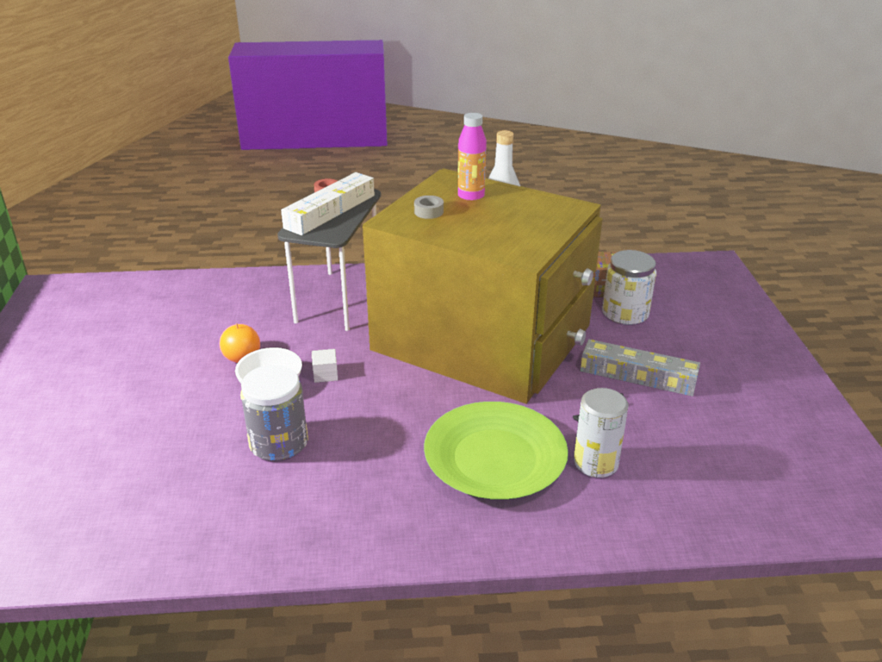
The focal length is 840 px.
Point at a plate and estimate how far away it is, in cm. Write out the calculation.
Position in the image: (495, 450)
Opposite edges: (424, 450), (567, 450)
Size in the image = 567 - 424 = 143 px
Actual size ≈ 21.4 cm
Distance = focal length * actual size / size in the image = 840 * 21.4 / 143 = 125.7 cm
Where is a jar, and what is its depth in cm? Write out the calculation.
Position in the image: (274, 412)
Opposite edges: (268, 366), (280, 459)
Size in the image = sqrt((280 - 268)^2 + (459 - 366)^2) = 94 px
Actual size ≈ 14.0 cm
Distance = focal length * actual size / size in the image = 840 * 14.0 / 94 = 125.1 cm
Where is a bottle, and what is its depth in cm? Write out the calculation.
Position in the image: (472, 159)
Opposite edges: (470, 199), (473, 113)
Size in the image = sqrt((473 - 470)^2 + (199 - 113)^2) = 86 px
Actual size ≈ 14.7 cm
Distance = focal length * actual size / size in the image = 840 * 14.7 / 86 = 143.6 cm
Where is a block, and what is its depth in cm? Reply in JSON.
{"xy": [325, 365], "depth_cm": 140.6}
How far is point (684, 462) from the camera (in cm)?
126.4
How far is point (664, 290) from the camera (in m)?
1.672
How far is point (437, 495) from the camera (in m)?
1.207
